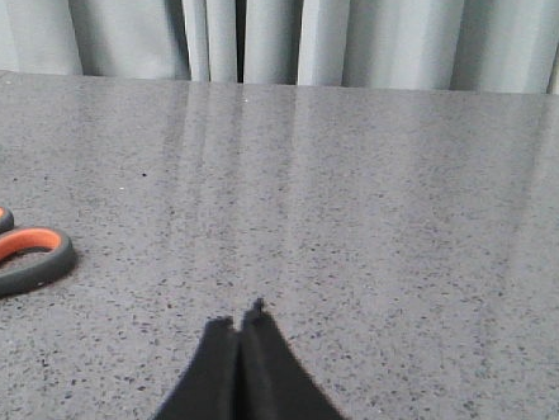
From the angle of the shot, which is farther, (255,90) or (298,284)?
(255,90)

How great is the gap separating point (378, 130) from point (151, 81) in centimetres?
24.4

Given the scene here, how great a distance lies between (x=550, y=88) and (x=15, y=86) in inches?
21.50

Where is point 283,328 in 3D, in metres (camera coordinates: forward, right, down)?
(0.268, 0.001, 0.050)

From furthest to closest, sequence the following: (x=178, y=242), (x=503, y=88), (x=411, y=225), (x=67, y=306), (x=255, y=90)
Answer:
(x=503, y=88), (x=255, y=90), (x=411, y=225), (x=178, y=242), (x=67, y=306)

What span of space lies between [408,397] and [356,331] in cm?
4.1

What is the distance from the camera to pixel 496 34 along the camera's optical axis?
2.158 ft

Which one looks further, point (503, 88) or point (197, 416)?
point (503, 88)

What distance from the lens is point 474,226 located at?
0.368 m

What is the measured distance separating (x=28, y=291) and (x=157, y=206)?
0.342 ft

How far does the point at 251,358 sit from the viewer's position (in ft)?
0.310

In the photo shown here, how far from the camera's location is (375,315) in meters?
0.281

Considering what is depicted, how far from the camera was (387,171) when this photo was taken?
0.437 metres

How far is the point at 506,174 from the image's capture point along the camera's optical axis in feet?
1.467

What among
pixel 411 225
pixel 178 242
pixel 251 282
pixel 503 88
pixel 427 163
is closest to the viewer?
pixel 251 282

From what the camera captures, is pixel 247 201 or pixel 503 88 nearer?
pixel 247 201

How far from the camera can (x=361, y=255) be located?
32.9cm

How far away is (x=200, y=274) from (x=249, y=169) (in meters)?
0.140

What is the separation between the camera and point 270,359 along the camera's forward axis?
0.309 feet

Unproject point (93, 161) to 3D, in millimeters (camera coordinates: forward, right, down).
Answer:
(424, -129, -33)

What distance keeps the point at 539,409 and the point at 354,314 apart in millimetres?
80

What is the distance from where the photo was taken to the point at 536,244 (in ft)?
1.158

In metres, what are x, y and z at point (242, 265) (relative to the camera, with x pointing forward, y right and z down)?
(0.312, -0.019, 0.028)
